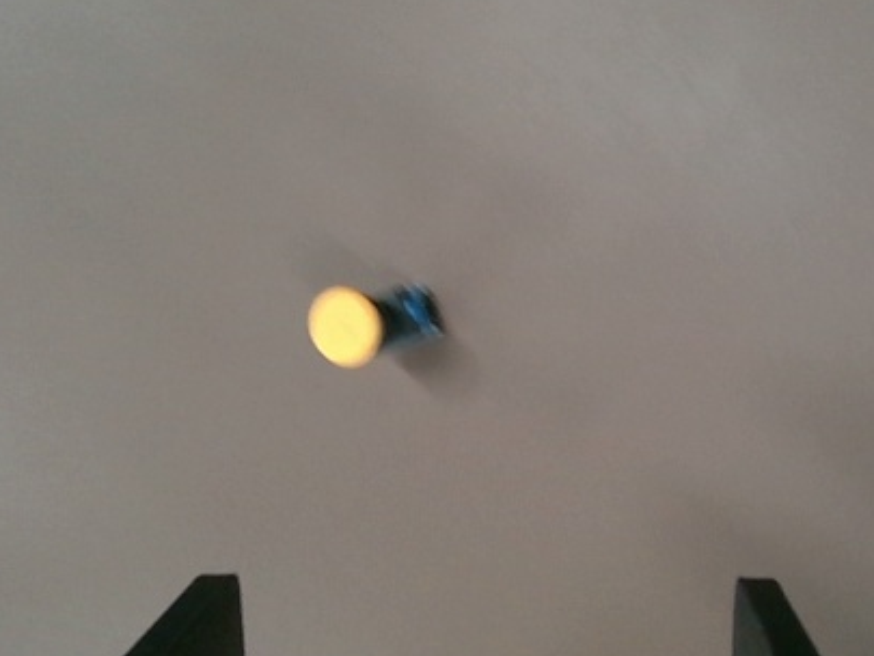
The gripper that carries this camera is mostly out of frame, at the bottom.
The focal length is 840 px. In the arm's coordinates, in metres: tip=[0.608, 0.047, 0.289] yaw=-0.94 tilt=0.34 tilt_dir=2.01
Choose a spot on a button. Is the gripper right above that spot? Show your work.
Button: at (361, 324)
Where the gripper would land: (703, 411)
Error right in the picture ≈ -0.158 m
Error up in the picture ≈ 0.050 m
Picture right, in the arm's axes = (cos(yaw), sin(yaw)) = (cos(-0.94), sin(-0.94)) = (0.590, -0.808)
Picture up, in the arm's axes = (-sin(yaw), cos(yaw)) = (0.808, 0.590)
Move = error right * picture right + error up * picture up = -0.158 * (0.590, -0.808) + 0.050 * (0.808, 0.590) = (-0.053, 0.157) m
New position = tip + move = (0.608, 0.047) + (-0.053, 0.157) = (0.555, 0.204) m
Length of the move = sqrt((-0.053)^2 + 0.157^2) = 0.166 m
Lined up (within 0.02 m)? 0.166 >= 0.02, so no
